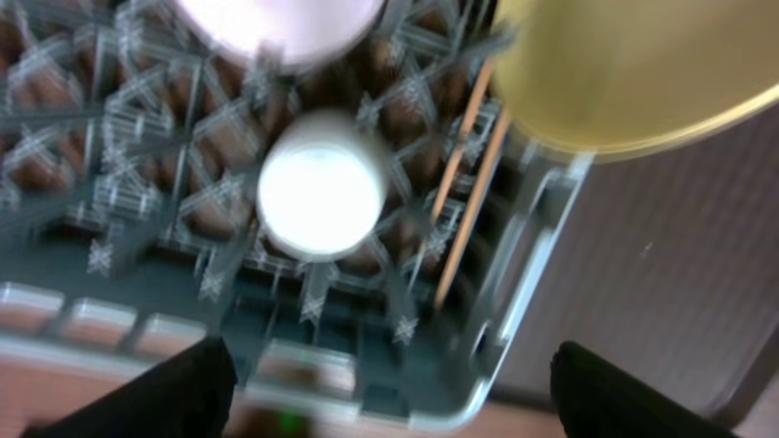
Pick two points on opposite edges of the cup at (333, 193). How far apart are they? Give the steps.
Actual span ≈ 5.7 cm
Edge pixels: (268, 156), (378, 218)
Span in the image = √((378 − 268)² + (218 − 156)²) = 126 px
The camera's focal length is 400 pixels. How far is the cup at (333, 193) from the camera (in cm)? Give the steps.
Distance = focal length × actual span ÷ span in the image = 400 × 5.7 ÷ 126 = 18.1 cm
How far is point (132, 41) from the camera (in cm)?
23.7
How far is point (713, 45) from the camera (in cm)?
14.1
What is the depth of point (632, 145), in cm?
15.0
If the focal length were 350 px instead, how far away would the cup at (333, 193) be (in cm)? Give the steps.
Distance = focal length × actual span ÷ span in the image = 350 × 5.7 ÷ 126 = 15.8 cm
